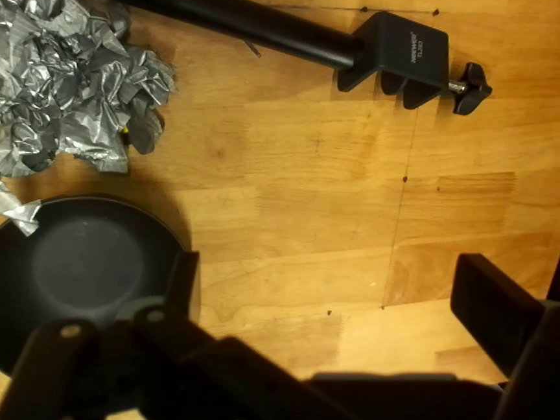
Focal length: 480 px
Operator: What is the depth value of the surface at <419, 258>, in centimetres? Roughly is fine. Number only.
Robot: 53
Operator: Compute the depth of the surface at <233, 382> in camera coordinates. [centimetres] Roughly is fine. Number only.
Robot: 9
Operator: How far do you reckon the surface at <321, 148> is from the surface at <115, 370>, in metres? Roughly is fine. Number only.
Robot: 0.36
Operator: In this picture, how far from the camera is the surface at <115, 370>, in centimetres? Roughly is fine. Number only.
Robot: 11
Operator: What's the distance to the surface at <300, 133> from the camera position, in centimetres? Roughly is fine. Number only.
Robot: 43
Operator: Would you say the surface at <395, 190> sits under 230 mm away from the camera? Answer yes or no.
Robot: no
